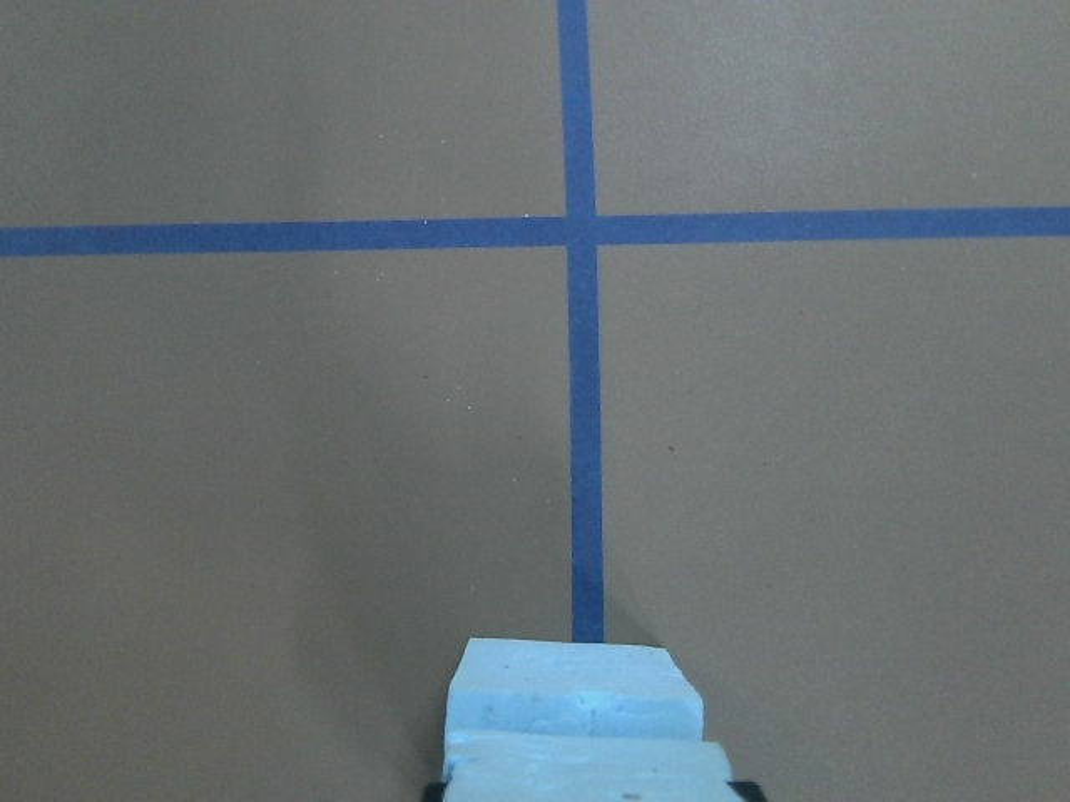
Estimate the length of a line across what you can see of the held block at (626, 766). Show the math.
True span ≈ 6.0 cm
Opposite edges: (447, 766), (728, 766)
Apparent span = 728 - 447 = 281 px
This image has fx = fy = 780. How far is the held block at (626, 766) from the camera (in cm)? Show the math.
Distance from the camera = focal length * true span / apparent span = 780 * 6.0 / 281 = 16.7 cm
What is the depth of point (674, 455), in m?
0.25
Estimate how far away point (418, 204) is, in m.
0.26
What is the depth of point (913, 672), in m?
0.25
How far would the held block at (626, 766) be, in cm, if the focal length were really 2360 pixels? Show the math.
Distance from the camera = focal length * true span / apparent span = 2360 * 6.0 / 281 = 50.4 cm
